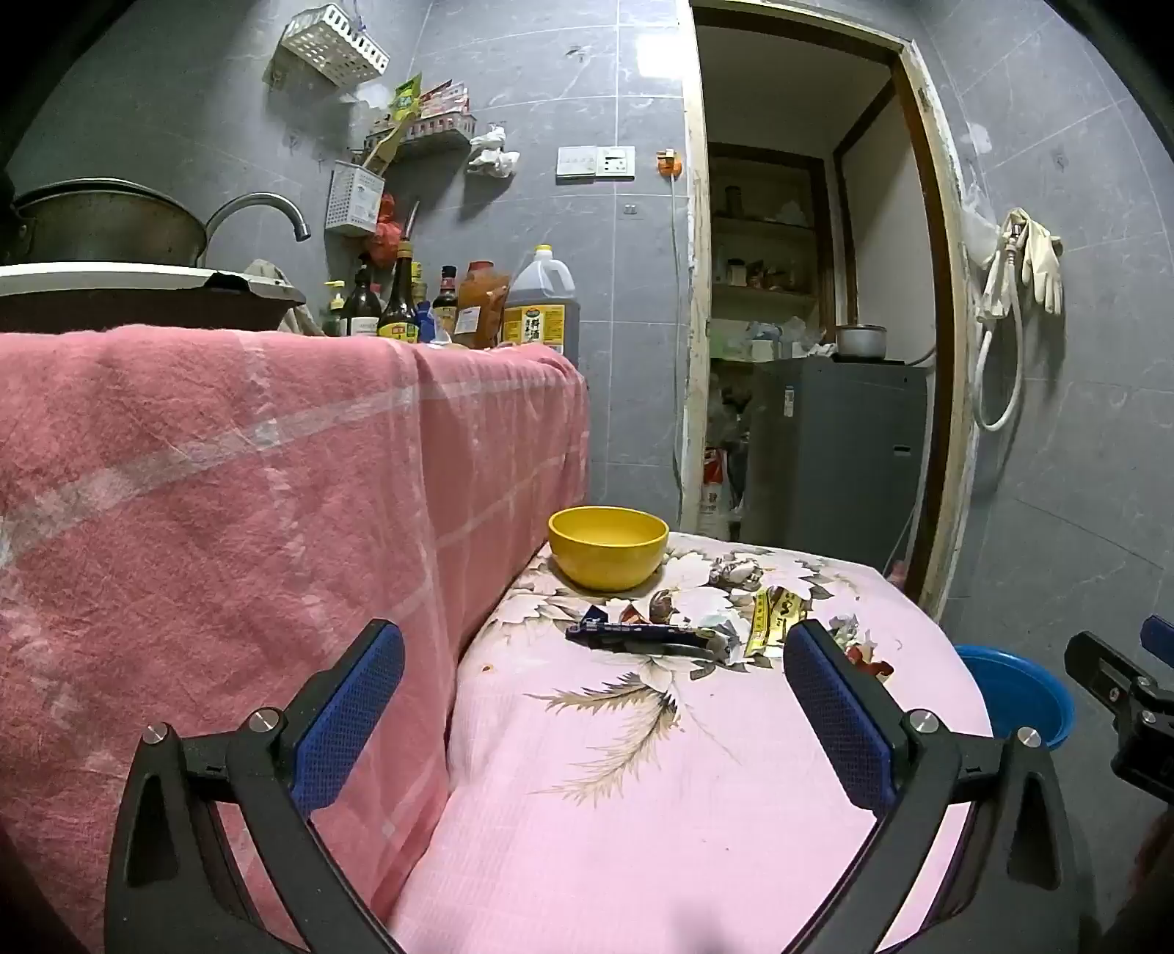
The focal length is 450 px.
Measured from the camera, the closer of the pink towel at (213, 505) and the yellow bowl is the pink towel.
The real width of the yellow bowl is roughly 12 cm.
